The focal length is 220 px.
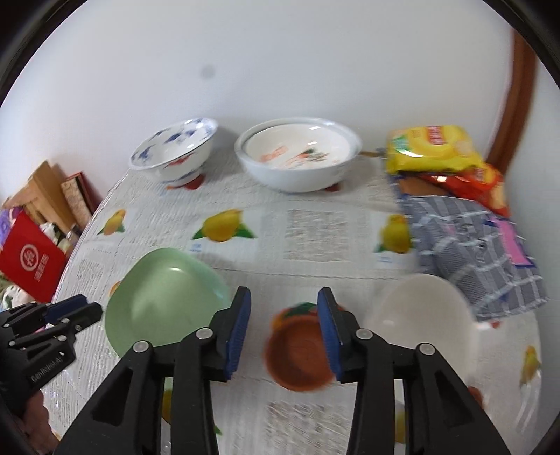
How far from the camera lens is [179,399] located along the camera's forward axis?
0.140 ft

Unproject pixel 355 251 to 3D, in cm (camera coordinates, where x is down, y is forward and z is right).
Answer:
(1.6, 26.0, 8.9)

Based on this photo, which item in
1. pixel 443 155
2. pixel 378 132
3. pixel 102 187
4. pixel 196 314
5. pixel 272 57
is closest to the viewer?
pixel 196 314

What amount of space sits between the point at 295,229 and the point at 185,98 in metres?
0.371

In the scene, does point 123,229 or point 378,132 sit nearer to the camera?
point 123,229

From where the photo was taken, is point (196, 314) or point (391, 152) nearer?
point (196, 314)

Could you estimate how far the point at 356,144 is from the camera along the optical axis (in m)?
0.306

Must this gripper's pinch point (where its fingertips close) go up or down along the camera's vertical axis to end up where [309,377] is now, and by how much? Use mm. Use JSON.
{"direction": "down", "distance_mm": 88}

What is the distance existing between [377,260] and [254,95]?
0.371m

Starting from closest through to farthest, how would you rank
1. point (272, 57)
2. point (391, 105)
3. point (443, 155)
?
point (443, 155) → point (272, 57) → point (391, 105)

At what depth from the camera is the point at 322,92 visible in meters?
0.341

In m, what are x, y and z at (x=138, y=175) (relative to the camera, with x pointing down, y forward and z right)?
(-0.151, 0.412, -0.346)

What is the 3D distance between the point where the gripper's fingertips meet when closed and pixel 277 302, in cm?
10.3

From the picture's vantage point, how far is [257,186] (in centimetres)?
34.8

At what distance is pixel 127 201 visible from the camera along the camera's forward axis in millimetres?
354

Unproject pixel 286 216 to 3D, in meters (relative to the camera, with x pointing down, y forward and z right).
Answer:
(-0.030, 0.296, 0.003)

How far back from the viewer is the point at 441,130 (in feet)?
0.890

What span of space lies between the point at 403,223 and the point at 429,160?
0.428 ft

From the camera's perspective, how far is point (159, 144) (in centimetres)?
37.4

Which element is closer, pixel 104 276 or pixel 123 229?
pixel 104 276

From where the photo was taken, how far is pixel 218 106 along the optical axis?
37.2 centimetres

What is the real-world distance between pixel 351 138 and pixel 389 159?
0.076 metres

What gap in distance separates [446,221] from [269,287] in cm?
25.1

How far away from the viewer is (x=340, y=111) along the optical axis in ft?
1.209

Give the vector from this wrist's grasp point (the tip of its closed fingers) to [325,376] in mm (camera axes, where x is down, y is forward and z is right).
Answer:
(83, 29, 35)

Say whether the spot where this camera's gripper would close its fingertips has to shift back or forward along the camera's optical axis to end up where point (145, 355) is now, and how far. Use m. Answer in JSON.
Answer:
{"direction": "back", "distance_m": 0.071}

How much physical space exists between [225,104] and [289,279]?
1.209ft
